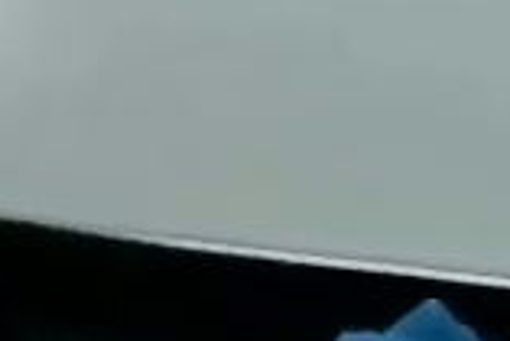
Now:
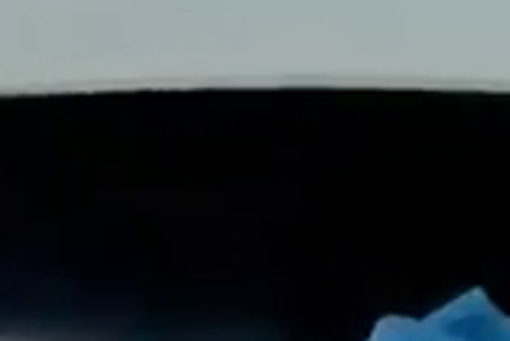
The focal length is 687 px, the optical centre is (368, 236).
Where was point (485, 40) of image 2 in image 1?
[451, 203]
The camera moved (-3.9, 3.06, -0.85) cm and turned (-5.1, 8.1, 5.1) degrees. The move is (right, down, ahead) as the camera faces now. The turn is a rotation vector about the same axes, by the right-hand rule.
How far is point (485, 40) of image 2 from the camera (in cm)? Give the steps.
Same point in image 1: (451, 203)
Lens distortion: too large to triangulate
Depth by eye ≈ 19.1 cm
